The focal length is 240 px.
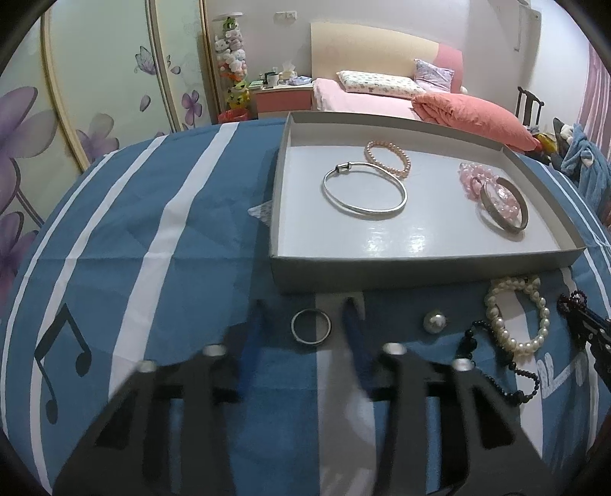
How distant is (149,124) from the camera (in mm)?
902

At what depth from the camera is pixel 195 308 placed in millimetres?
127

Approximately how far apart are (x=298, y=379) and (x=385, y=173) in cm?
18.8

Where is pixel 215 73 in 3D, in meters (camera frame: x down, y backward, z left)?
(-1.470, -1.460, 0.748)

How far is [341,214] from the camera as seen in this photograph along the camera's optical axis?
0.564 ft

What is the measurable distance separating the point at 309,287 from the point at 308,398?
59mm

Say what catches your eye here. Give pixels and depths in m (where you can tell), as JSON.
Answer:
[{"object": "wide silver cuff", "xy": [504, 210], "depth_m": 0.160}, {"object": "silver ring", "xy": [311, 327]}, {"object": "thin silver bangle", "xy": [365, 191]}, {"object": "pink pearl bracelet", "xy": [388, 158]}]

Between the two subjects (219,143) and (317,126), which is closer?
(317,126)

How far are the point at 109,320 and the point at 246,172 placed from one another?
17.8cm

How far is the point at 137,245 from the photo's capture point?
15.8 centimetres

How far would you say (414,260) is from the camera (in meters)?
0.104

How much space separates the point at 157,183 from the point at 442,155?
0.337 metres

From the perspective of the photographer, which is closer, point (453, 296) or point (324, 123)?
point (453, 296)

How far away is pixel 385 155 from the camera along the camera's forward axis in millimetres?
230

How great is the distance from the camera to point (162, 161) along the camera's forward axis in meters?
0.249

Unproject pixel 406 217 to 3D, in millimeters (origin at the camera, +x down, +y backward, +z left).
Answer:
(-24, -170, -79)

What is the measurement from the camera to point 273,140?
259 millimetres

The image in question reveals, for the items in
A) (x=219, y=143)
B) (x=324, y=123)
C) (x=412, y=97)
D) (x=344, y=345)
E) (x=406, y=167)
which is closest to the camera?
(x=344, y=345)
